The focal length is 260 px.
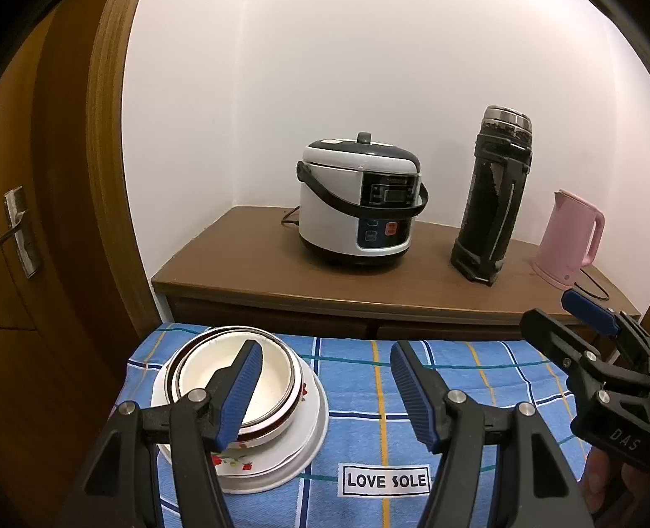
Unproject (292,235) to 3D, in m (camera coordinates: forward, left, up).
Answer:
(0.545, 0.069, 0.060)

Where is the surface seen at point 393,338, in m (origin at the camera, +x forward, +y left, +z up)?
(0.389, -0.110, -0.118)

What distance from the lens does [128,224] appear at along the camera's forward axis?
0.29m

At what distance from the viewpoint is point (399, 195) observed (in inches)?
14.63

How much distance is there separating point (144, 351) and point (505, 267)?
2.433ft

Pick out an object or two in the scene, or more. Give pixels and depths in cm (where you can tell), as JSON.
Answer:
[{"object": "black flask", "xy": [495, 199], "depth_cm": 36.6}, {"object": "wooden sideboard", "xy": [247, 275], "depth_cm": 40.1}, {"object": "blue checked cloth", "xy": [452, 358], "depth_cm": 32.4}, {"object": "pink kettle", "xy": [568, 241]}, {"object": "rice cooker", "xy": [357, 208], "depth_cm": 35.6}]

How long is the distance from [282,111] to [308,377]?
62.5 cm

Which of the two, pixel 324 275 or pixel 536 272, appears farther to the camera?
pixel 536 272

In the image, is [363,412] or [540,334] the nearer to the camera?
[540,334]

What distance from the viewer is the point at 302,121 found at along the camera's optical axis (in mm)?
596

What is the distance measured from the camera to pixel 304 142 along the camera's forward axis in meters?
0.62

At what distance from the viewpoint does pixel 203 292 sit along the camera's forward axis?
1.209 feet

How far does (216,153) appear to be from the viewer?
54.1 cm

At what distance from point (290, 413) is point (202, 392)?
127mm

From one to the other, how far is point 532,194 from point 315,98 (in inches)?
28.85

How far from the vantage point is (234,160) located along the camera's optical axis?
0.65 m

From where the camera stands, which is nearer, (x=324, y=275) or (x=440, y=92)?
(x=324, y=275)

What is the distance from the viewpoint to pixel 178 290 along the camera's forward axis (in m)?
0.37
